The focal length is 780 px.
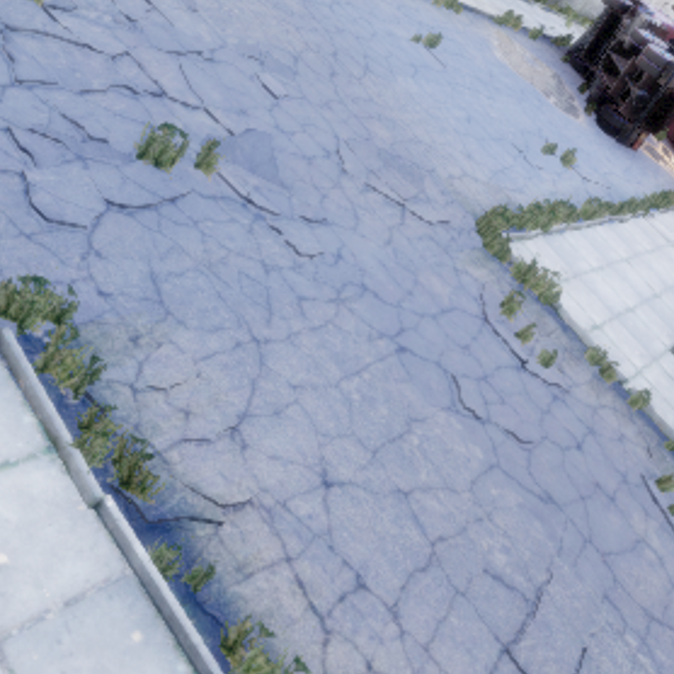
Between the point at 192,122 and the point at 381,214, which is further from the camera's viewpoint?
the point at 381,214

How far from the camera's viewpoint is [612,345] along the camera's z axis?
12912mm

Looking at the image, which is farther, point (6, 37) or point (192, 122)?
point (192, 122)

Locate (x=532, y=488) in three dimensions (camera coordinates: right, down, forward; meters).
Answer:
(2.16, 1.69, 8.64)

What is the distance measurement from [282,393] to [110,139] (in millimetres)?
3449

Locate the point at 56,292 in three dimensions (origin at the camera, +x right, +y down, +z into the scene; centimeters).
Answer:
(-232, -37, 639)

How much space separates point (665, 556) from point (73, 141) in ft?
26.9

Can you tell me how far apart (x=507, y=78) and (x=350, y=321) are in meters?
15.3

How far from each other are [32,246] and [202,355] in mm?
1708

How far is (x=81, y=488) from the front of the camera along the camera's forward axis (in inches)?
207

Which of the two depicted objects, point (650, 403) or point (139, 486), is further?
point (650, 403)

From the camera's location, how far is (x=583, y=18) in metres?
39.9

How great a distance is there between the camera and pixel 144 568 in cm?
506

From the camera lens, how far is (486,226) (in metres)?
12.5

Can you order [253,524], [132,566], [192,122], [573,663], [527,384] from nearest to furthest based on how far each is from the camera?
[132,566]
[253,524]
[573,663]
[192,122]
[527,384]

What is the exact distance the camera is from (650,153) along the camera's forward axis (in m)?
26.9

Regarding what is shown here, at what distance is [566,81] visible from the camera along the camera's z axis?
26.6 metres

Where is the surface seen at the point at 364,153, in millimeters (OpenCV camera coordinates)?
(425, -2836, 12064)

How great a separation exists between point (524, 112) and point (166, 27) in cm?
1191

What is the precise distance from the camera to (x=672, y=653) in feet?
26.7

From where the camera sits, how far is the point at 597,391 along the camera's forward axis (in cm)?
1137

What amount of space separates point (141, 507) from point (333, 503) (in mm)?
1849

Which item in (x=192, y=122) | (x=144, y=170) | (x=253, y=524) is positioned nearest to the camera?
(x=253, y=524)
